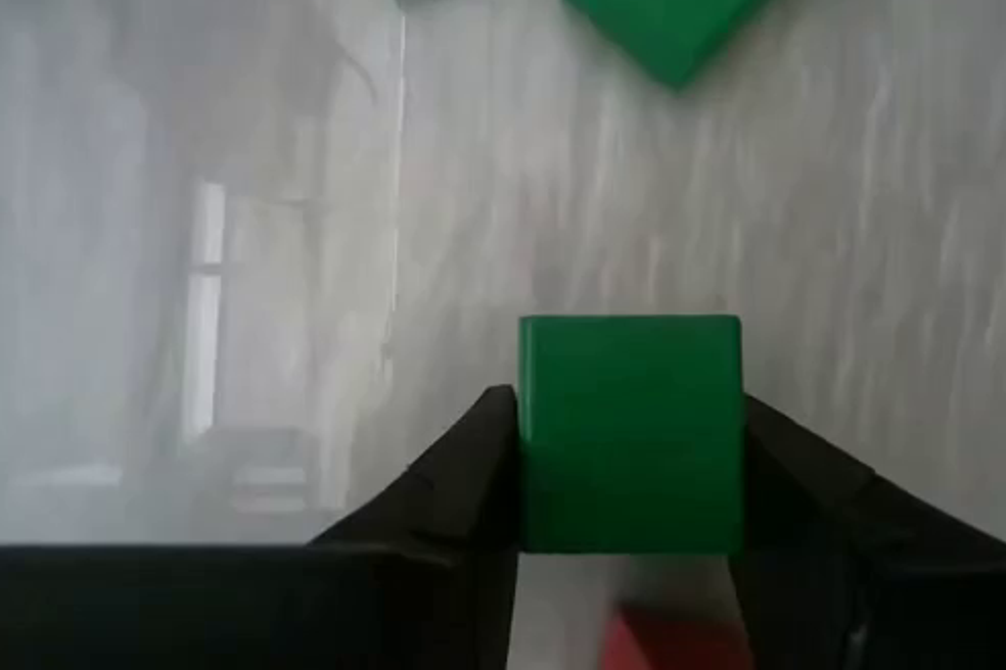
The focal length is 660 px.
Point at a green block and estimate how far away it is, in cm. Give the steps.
Pixel: (628, 397)
Edges: (631, 317), (631, 552)
Size in the image = 552 - 317 = 235 px
Real size ≈ 2.9 cm
Distance = focal length · real size / size in the image = 660 · 2.9 / 235 = 8.1 cm
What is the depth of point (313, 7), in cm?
12.0
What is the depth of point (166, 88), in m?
0.116
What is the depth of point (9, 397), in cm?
10.8
